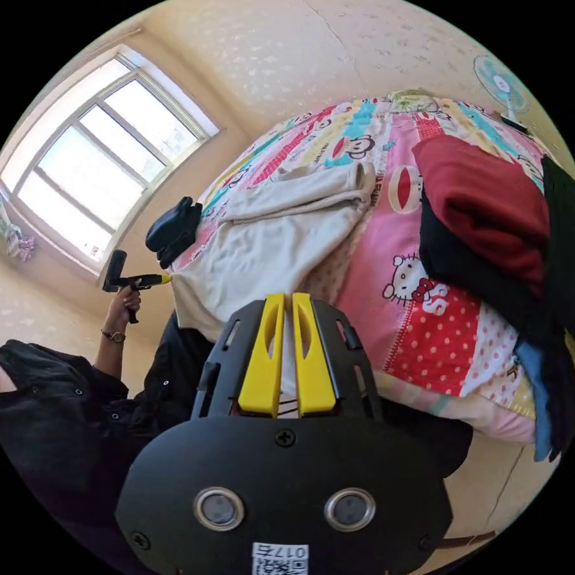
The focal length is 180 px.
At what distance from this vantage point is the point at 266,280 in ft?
1.664

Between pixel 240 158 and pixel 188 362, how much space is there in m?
1.940

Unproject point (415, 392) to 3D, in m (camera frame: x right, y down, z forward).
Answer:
(0.247, 0.195, 0.251)

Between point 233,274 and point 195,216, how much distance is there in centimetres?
85.9

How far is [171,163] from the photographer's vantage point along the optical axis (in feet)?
6.110

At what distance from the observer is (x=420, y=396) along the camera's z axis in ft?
0.803

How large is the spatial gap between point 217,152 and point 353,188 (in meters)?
2.603

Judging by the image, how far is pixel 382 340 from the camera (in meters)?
0.301

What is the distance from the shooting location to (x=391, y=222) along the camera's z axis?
421mm

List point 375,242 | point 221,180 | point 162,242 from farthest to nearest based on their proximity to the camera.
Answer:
point 221,180 > point 162,242 > point 375,242

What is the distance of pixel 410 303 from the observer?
0.298 metres

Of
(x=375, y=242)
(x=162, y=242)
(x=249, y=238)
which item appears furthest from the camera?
(x=162, y=242)

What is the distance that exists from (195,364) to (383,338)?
0.627 metres

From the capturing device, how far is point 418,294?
0.981ft

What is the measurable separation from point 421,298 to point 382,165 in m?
0.598

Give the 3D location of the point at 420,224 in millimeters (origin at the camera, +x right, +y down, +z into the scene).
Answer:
(345, -169, 377)

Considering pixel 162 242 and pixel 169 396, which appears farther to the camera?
pixel 162 242

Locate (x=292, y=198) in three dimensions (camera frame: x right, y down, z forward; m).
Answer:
(0.020, -0.317, 0.596)

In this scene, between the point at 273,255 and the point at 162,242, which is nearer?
the point at 273,255

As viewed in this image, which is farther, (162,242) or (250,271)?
(162,242)

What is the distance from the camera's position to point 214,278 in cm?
63.2

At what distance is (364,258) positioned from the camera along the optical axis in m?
0.402

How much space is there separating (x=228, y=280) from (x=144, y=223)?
2.018 m
